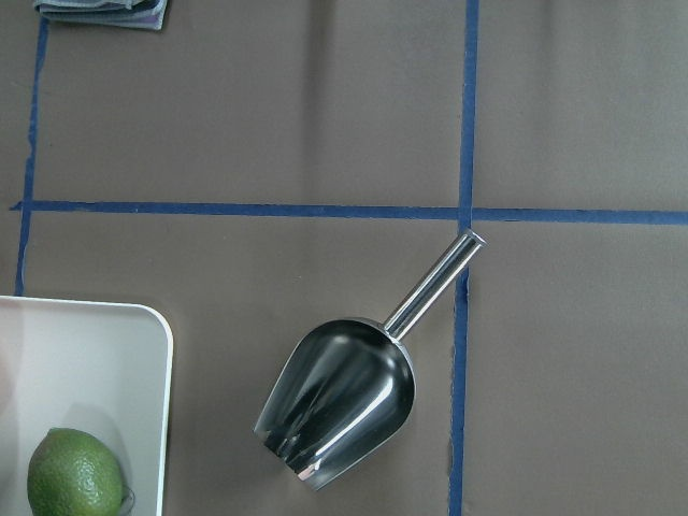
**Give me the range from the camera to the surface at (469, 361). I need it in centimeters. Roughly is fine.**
It's 40 cm away.

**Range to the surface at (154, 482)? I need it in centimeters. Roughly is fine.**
It's roughly 43 cm from the lens.

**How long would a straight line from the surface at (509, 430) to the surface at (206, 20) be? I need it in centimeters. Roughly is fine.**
approx 44 cm

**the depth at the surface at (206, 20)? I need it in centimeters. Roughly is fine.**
That's 45 cm.

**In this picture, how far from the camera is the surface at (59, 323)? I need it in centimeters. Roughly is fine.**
About 45 cm from the camera.

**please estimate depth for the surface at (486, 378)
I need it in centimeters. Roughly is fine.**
Somewhere near 39 cm.

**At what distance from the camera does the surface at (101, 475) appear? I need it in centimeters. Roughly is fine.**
40 cm from the camera.

